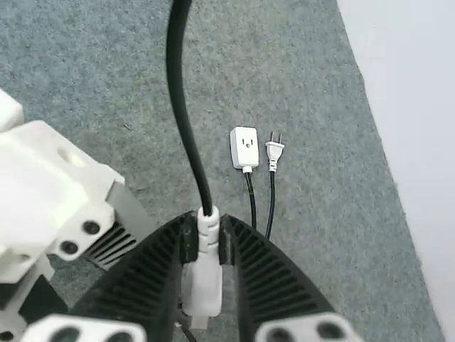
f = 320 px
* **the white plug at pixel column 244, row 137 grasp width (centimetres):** 3.4
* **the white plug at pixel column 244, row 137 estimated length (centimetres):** 5.6
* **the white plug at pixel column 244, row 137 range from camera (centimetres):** 39.3
